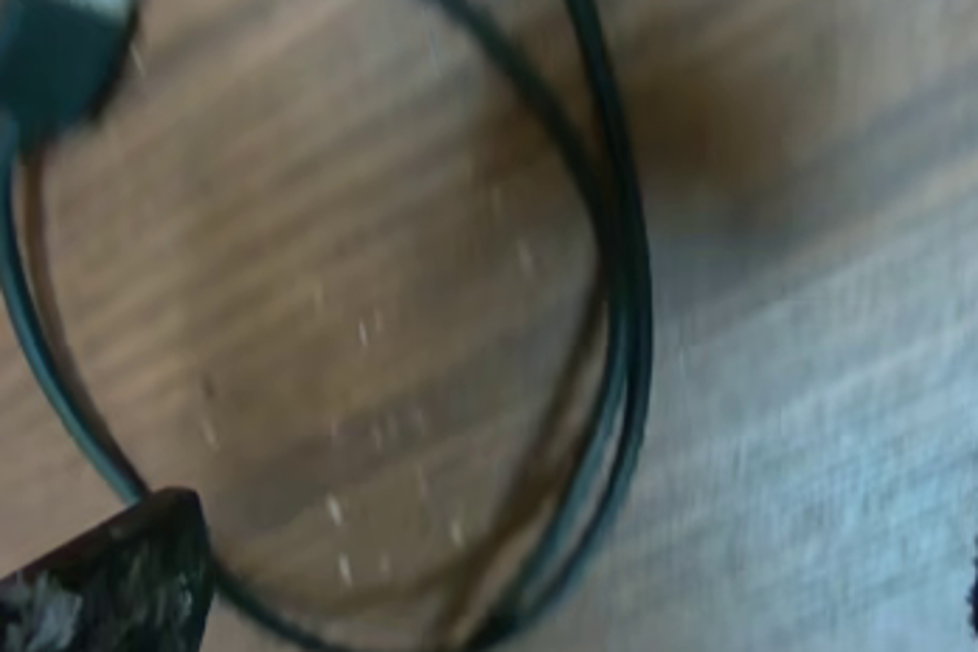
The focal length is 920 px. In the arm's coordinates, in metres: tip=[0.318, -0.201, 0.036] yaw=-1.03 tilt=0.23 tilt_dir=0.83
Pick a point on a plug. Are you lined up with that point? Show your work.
Plug: pixel (49, 57)
Going straight down, the gripper lands at: (616, 380)
Gap right in the image: about -0.079 m
Gap up in the image: about 0.047 m
Image right, in the arm's axes = (cos(yaw), sin(yaw)) = (cos(-1.03), sin(-1.03)) = (0.515, -0.857)
Image up, in the arm's axes = (-sin(yaw), cos(yaw)) = (0.857, 0.515)
Move = gap right * image right + gap up * image up = -0.079 * (0.515, -0.857) + 0.047 * (0.857, 0.515) = (0.000, 0.092) m
Target = tip + move = (0.318, -0.201) + (0.000, 0.092) = (0.318, -0.109) m
Distance to move = sqrt(0.000^2 + 0.092^2) = 0.092 m
Lined up (within 0.02 m)? 0.092 >= 0.02, so no
